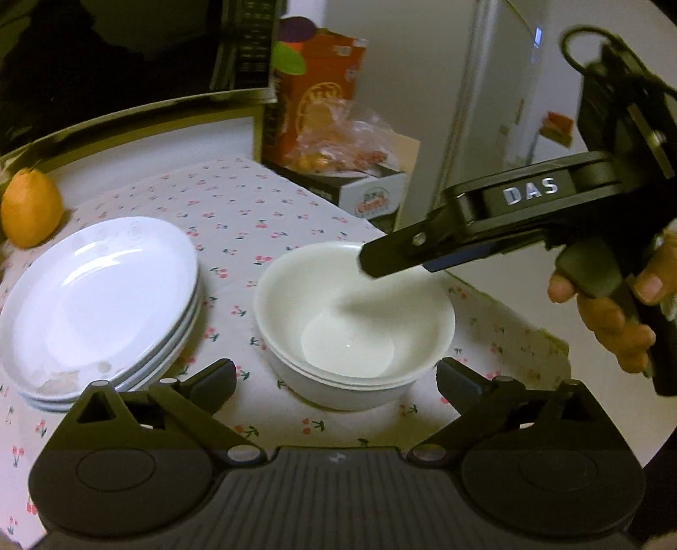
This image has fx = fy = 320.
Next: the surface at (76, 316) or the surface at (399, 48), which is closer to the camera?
the surface at (76, 316)
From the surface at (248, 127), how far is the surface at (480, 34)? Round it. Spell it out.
fifty-four centimetres
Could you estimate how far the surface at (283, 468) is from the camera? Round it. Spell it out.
five centimetres
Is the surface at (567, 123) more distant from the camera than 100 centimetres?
yes
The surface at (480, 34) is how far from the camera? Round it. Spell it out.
forty-six centimetres
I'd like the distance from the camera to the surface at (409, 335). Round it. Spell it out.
nineteen centimetres
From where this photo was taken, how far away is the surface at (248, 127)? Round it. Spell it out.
fifty centimetres
